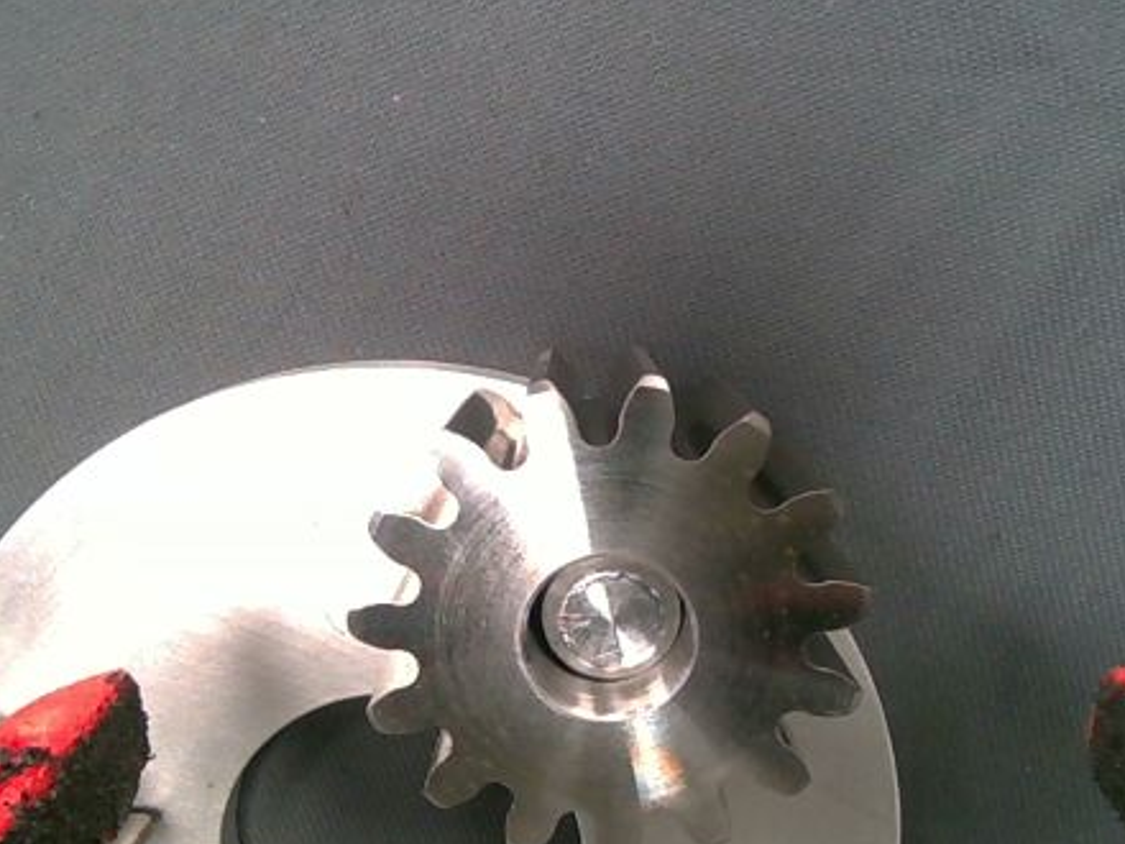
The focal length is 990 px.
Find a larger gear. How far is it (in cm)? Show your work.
Pixel: (614, 612)
Endpoints: (556, 381), (654, 810)
Apparent size = √((654 − 556)² + (810 − 381)²) = 440 px
Physical size ≈ 4.3 cm
Depth = focal length × physical size / apparent size = 990 × 4.3 / 440 = 9.7 cm
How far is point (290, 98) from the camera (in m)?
0.12
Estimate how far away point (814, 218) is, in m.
0.12
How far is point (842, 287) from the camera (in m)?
0.12
